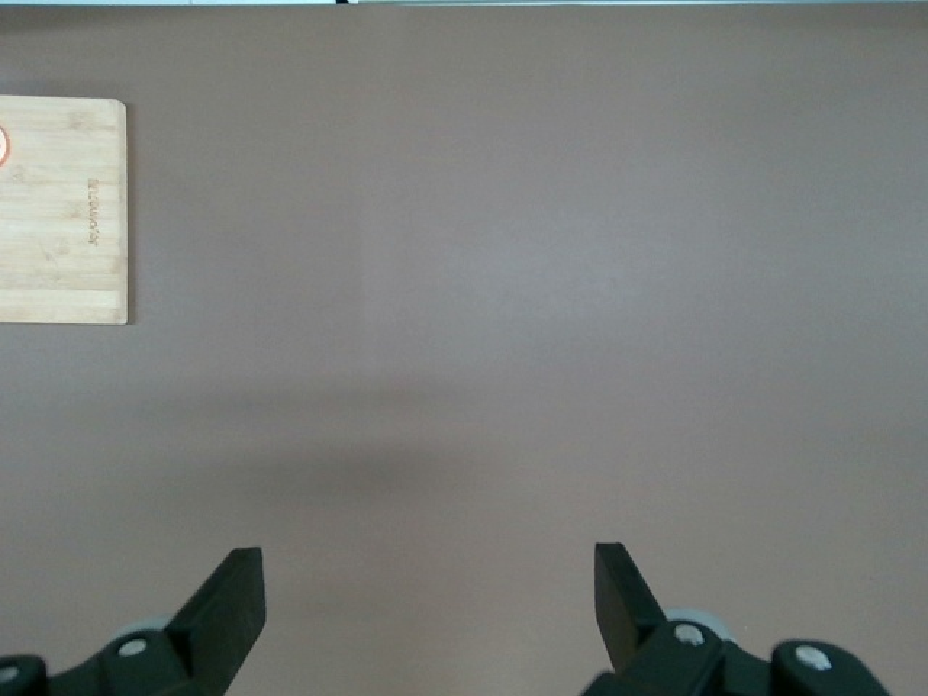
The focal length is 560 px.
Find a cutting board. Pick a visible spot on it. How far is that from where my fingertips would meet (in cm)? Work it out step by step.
Where the fingertips would meet: pixel (430, 554), depth ≈ 16.4 cm
Cutting board: pixel (63, 145), depth ≈ 58.7 cm
Ahead = object depth - fingertip depth = 58.7 - 16.4 = 42.3 cm
Right of the fingertips ≈ -41.7 cm
Down from the fingertips ≈ -27.6 cm
Total distance = √(ahead² + right² + down²) = √(42.3² + (-41.7)² + (-27.6)²) = 65.5 cm
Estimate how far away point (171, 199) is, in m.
0.607
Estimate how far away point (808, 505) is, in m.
0.633
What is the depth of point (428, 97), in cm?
60.5
